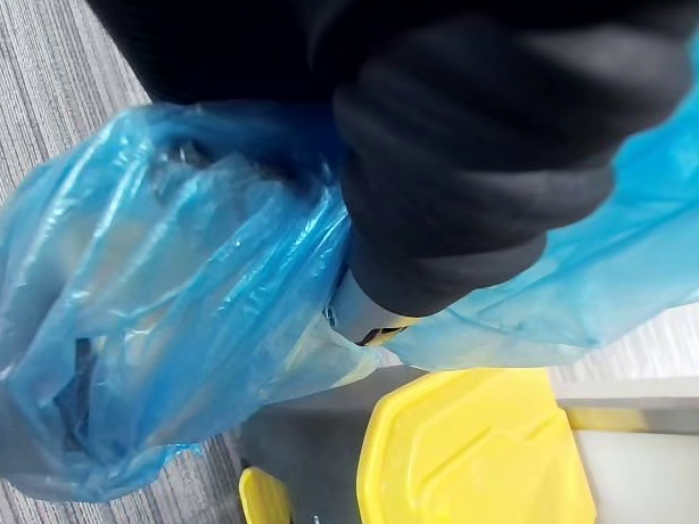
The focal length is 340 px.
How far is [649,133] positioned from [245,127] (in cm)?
13.4

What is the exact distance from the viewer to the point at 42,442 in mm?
102

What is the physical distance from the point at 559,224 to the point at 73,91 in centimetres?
76.1

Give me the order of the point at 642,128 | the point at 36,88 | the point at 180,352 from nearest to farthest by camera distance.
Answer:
1. the point at 642,128
2. the point at 180,352
3. the point at 36,88

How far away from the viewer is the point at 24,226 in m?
0.097

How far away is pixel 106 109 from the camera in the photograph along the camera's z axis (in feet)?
1.977

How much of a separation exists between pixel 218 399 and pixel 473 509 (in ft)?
0.973

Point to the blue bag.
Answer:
[175, 320]

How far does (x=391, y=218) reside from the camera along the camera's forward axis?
0.225 ft

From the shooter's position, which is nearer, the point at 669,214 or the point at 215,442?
the point at 669,214

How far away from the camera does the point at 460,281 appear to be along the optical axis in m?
0.078

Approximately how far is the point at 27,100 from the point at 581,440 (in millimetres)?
939

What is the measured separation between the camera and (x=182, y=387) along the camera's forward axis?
101mm

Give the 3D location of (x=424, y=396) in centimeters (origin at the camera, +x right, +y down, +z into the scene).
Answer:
(6.9, 12.5, 31.4)

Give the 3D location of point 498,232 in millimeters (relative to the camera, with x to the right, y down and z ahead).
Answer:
(27, -5, 62)

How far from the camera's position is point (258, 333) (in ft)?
0.327

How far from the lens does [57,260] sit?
98 mm

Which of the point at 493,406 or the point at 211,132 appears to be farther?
the point at 493,406
